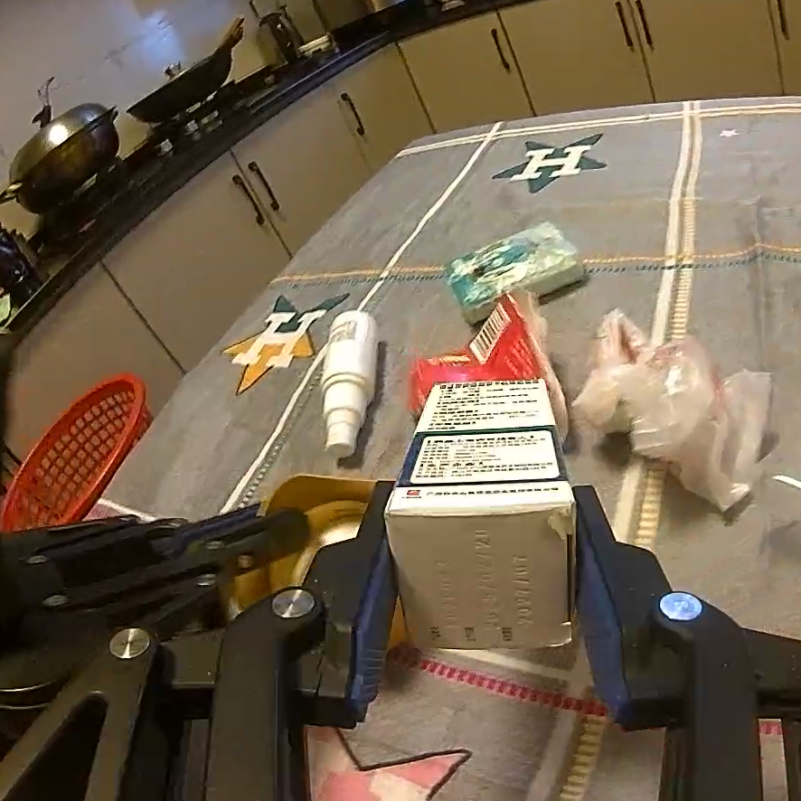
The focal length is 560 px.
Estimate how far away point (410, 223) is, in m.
0.460
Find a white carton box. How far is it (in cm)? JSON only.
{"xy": [482, 506], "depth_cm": 9.7}
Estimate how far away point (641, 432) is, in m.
0.181
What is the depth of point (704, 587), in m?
0.173
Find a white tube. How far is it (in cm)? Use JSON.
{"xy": [352, 352], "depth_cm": 30.1}
